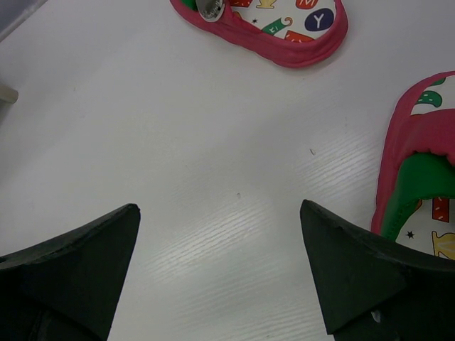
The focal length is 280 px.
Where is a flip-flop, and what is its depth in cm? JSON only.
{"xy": [422, 122], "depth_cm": 20.5}
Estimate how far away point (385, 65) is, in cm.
27.7
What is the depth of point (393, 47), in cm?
27.7
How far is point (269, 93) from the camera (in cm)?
31.6
